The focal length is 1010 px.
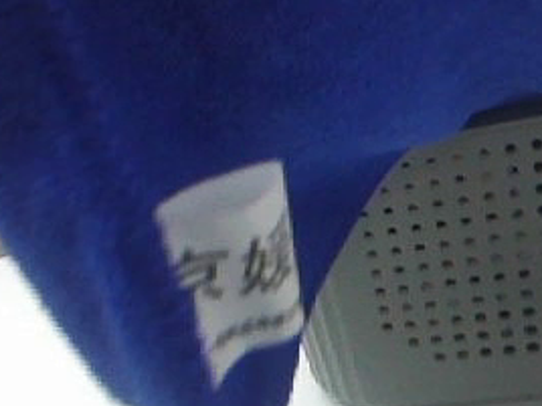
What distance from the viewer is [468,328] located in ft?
1.42

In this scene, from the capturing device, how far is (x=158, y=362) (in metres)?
0.11

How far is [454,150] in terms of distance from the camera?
38.6 centimetres

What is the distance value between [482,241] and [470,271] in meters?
0.02

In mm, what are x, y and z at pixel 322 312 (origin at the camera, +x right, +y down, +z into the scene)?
(23, 48, 444)

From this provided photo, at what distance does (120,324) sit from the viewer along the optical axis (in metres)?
0.11

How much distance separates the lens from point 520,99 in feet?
1.19

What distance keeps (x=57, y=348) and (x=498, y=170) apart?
31.0cm

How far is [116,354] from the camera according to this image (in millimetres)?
111

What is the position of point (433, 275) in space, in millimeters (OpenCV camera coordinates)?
(67, 30, 420)

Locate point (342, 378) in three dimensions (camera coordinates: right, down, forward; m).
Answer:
(0.033, 0.081, 0.465)

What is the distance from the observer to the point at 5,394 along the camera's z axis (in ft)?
1.86

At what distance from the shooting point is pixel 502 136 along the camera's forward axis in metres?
0.38

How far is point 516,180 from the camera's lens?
390 millimetres
